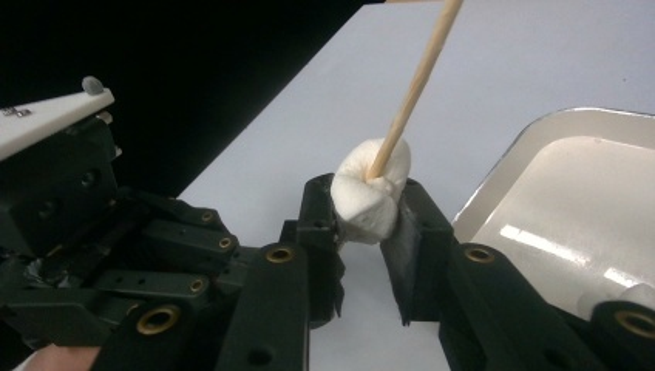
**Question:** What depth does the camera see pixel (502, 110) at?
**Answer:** 25 cm.

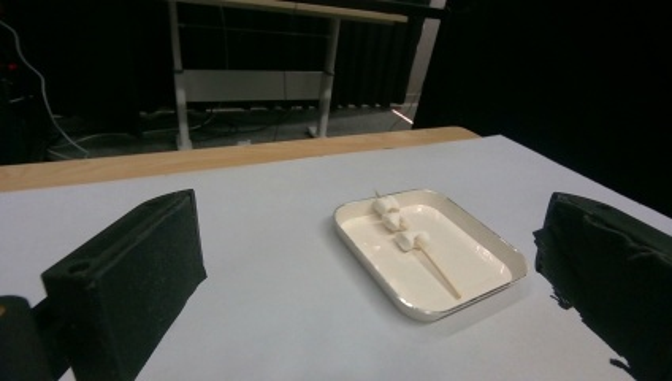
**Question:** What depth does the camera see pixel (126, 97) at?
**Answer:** 148 cm.

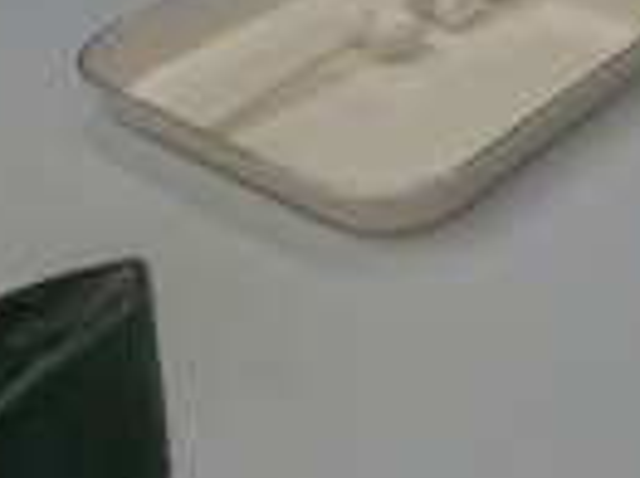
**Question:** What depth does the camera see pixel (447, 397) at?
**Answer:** 23 cm.

